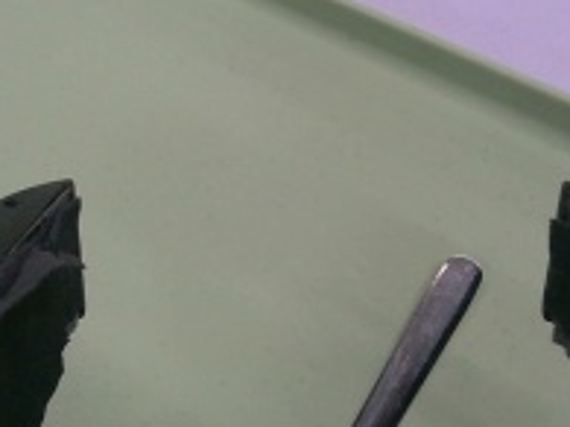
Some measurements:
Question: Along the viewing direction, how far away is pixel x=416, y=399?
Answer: ~15.5 centimeters

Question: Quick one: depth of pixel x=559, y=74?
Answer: ~18.5 centimeters

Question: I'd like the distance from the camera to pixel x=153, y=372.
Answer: ~16.5 centimeters

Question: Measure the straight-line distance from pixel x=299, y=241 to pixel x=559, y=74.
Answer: ~9.0 centimeters

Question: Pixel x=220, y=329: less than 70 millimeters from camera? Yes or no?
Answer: No

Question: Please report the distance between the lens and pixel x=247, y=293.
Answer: ~16.9 centimeters

